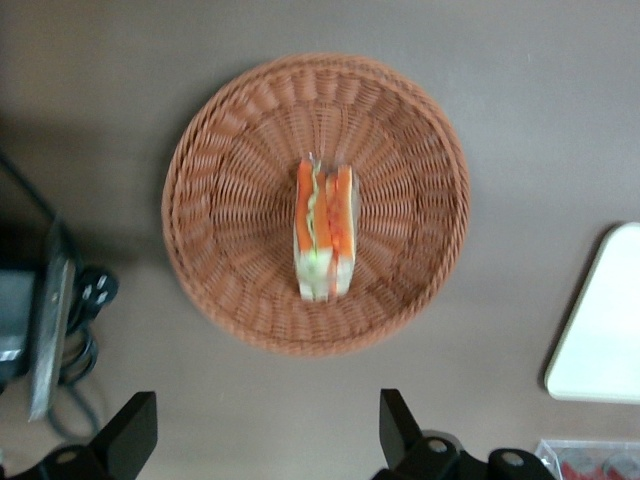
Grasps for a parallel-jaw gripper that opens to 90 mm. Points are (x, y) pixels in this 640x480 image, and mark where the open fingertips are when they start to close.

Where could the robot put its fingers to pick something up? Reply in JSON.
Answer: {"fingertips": [[286, 250], [361, 249]]}

